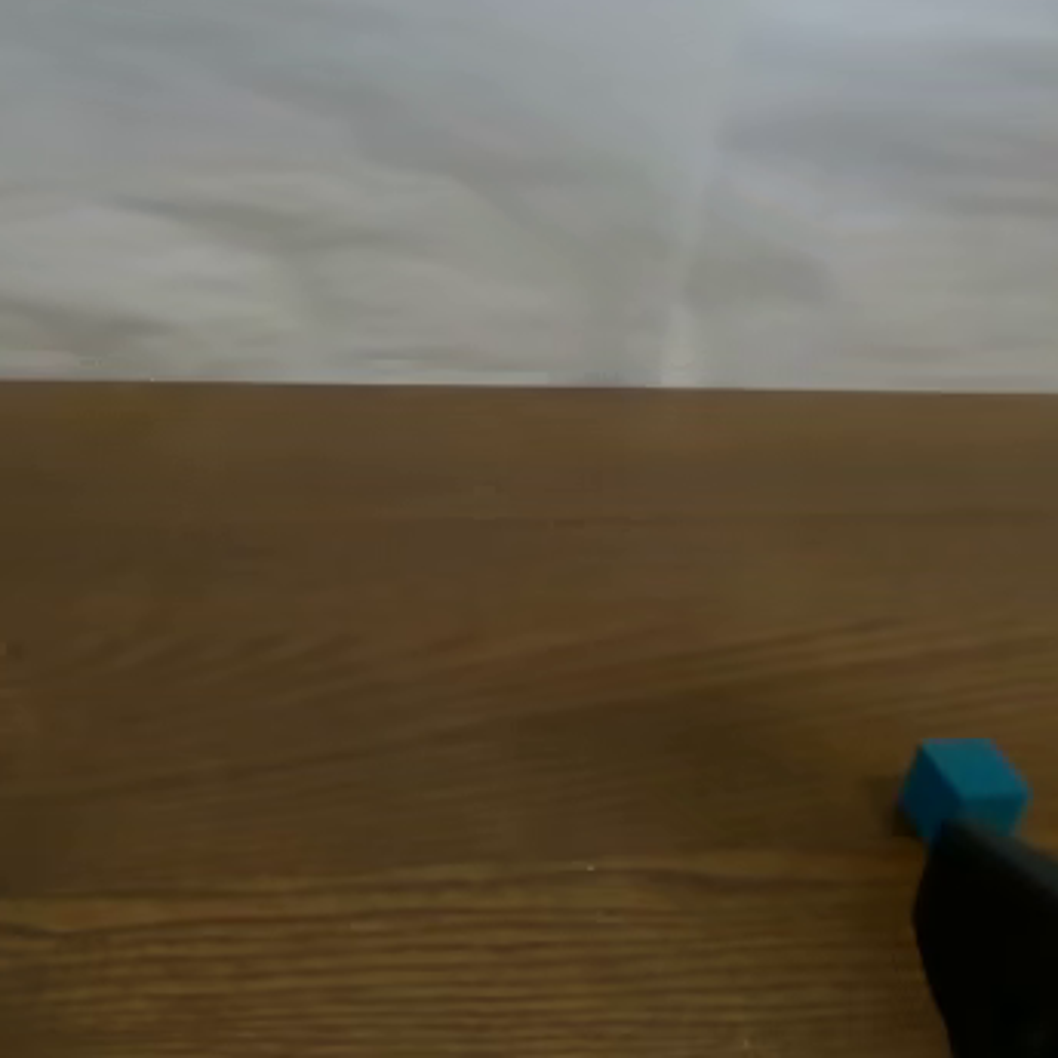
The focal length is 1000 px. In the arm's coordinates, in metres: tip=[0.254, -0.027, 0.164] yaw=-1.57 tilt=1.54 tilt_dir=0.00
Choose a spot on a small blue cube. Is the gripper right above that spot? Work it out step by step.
Small blue cube: at (964, 782)
Spot straight below the gripper: below the image
Gap right in the image ~ 0.175 m
Gap up in the image ~ 0.185 m
Image right, in the arm's axes = (cos(yaw), sin(yaw)) = (cos(-1.57), sin(-1.57)) = (0.001, -1.000)
Image up, in the arm's axes = (-sin(yaw), cos(yaw)) = (1.000, 0.001)
Move = gap right * image right + gap up * image up = 0.175 * (0.001, -1.000) + 0.185 * (1.000, 0.001) = (0.185, -0.175) m
Goal = tip + move = (0.254, -0.027) + (0.185, -0.175) = (0.439, -0.202) m
Length of the move = sqrt(0.185**2 + (-0.175)**2) = 0.255 m
Lined up (within 0.02 m)? 0.255 >= 0.02, so no
